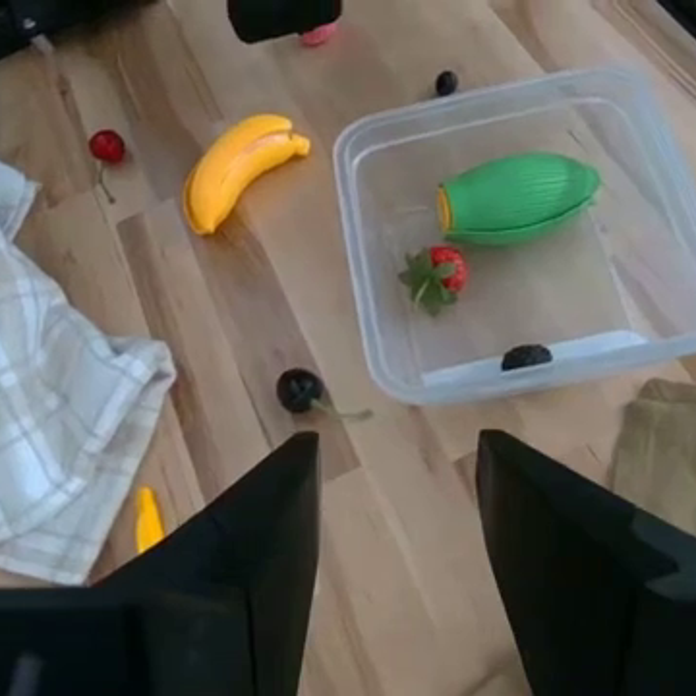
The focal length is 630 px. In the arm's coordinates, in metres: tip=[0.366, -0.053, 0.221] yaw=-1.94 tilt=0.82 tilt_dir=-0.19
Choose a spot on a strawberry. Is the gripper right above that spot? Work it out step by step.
Strawberry: pixel (435, 277)
Spot straight below the gripper: (454, 579)
Gap right in the image ≈ 0.002 m
Gap up in the image ≈ 0.152 m
Image right, in the arm's axes = (cos(yaw), sin(yaw)) = (cos(-1.94), sin(-1.94)) = (-0.361, -0.933)
Image up, in the arm's axes = (-sin(yaw), cos(yaw)) = (0.933, -0.361)
Move = gap right × image right + gap up × image up = 0.002 × (-0.361, -0.933) + 0.152 × (0.933, -0.361) = (0.141, -0.057) m
New position = tip + move = (0.366, -0.053) + (0.141, -0.057) = (0.507, -0.110) m
Distance to move = √(0.141² + (-0.057)²) = 0.152 m
Lined up (within 0.02 m)? 0.152 ≥ 0.02, so no
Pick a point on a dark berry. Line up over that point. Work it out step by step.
Dark berry: pixel (447, 80)
Spot straight below the gripper: (454, 579)
Gap right in the image ≈ 0.019 m
Gap up in the image ≈ 0.316 m
Image right, in the arm's axes = (cos(yaw), sin(yaw)) = (cos(-1.94), sin(-1.94)) = (-0.361, -0.933)
Image up, in the arm's axes = (-sin(yaw), cos(yaw)) = (0.933, -0.361)
Move = gap right × image right + gap up × image up = 0.019 × (-0.361, -0.933) + 0.316 × (0.933, -0.361) = (0.288, -0.132) m
New position = tip + move = (0.366, -0.053) + (0.288, -0.132) = (0.654, -0.185) m
Distance to move = √(0.288² + (-0.132)²) = 0.317 m
Lined up before the move (within 0.02 m)? 0.317 ≥ 0.02, so no
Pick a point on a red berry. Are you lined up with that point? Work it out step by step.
Red berry: pixel (109, 147)
Spot straight below the gripper: (454, 579)
Gap right in the image ≈ -0.220 m
Gap up in the image ≈ 0.288 m
Image right, in the arm's axes = (cos(yaw), sin(yaw)) = (cos(-1.94), sin(-1.94)) = (-0.361, -0.933)
Image up, in the arm's axes = (-sin(yaw), cos(yaw)) = (0.933, -0.361)
Move = gap right × image right + gap up × image up = -0.220 × (-0.361, -0.933) + 0.288 × (0.933, -0.361) = (0.348, 0.101) m
New position = tip + move = (0.366, -0.053) + (0.348, 0.101) = (0.714, 0.048) m
Distance to move = √(0.348² + 0.101²) = 0.362 m
Lined up (within 0.02 m)? 0.362 ≥ 0.02, so no
